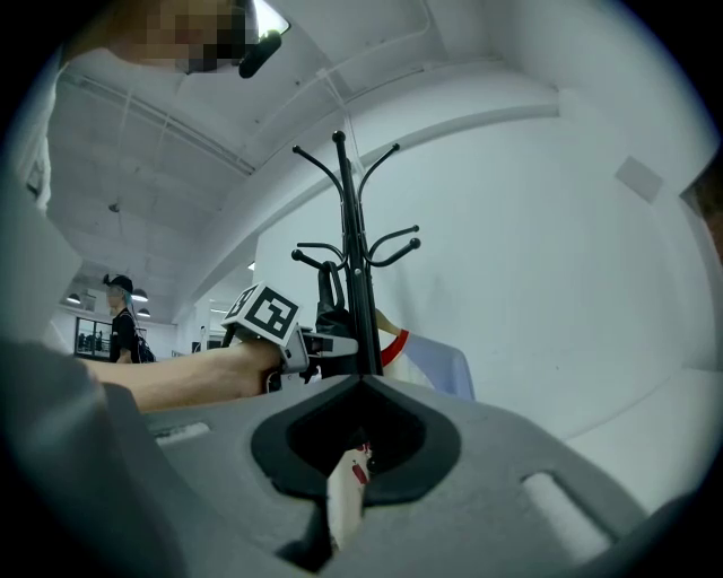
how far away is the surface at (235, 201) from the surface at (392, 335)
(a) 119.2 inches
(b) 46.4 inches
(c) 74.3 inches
a
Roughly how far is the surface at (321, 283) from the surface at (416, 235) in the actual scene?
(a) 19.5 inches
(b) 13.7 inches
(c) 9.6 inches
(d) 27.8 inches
a
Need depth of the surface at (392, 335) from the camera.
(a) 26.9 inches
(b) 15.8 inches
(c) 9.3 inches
b
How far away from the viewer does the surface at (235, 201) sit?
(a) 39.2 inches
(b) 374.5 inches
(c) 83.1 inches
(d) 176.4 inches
c
